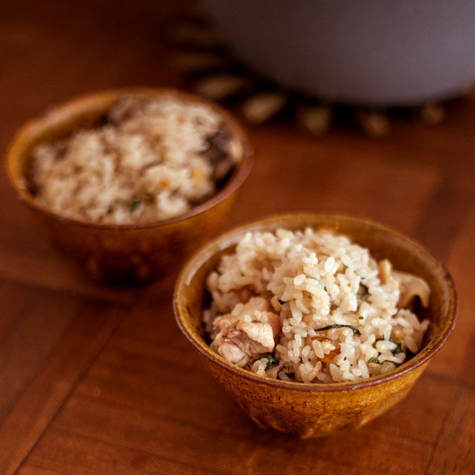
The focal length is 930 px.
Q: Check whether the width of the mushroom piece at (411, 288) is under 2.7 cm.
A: yes
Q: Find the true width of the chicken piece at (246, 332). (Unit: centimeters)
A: 2.8
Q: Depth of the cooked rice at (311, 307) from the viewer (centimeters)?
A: 38.8
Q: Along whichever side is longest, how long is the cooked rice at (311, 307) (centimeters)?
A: 9.4
